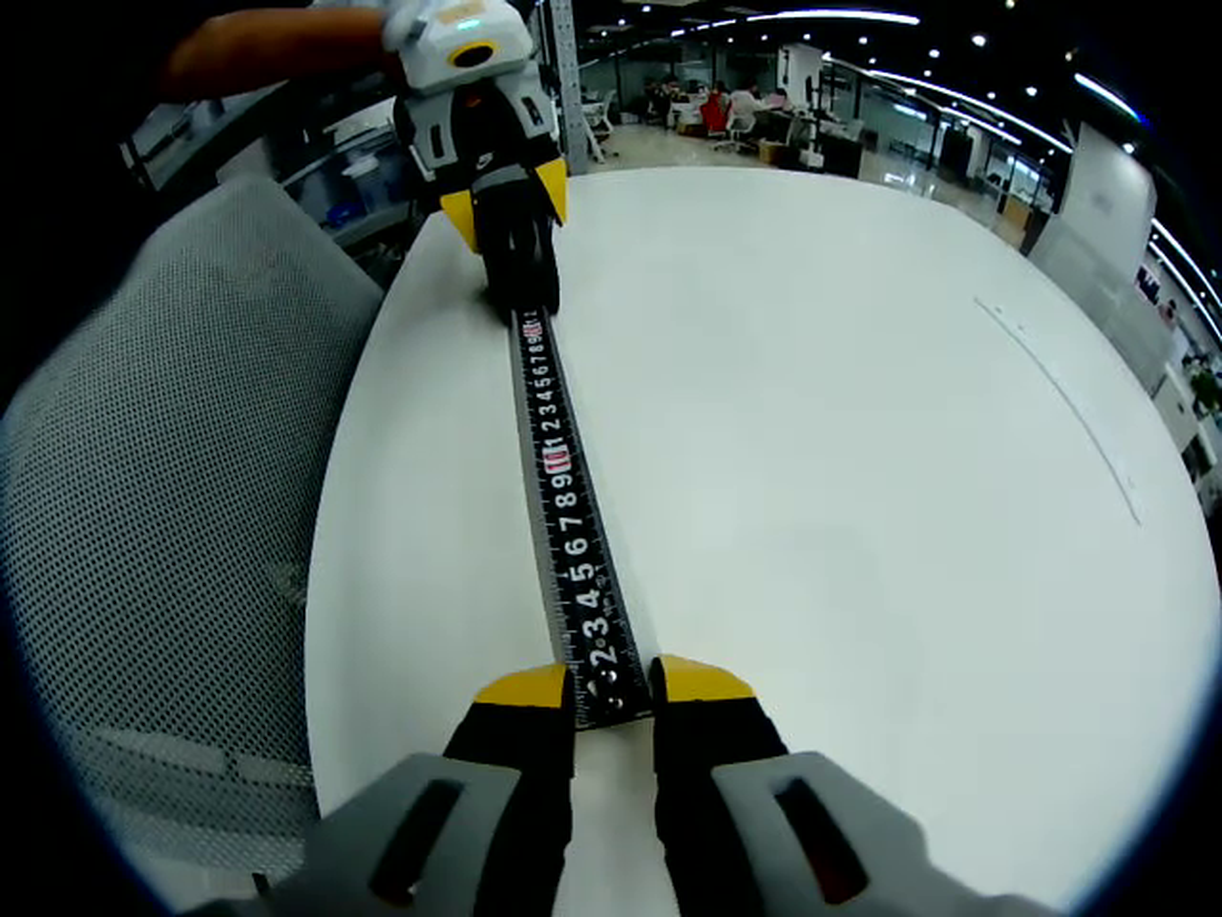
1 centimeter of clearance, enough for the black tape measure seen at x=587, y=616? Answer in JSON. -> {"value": false}
